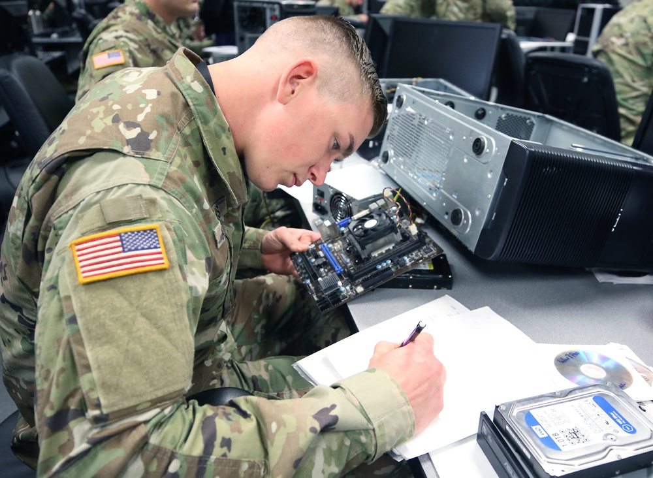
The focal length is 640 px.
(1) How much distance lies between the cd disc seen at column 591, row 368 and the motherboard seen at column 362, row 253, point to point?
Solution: 41.0 cm
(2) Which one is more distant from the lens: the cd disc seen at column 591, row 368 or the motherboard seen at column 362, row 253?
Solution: The motherboard
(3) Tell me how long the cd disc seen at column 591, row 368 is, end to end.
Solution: 12.2 cm
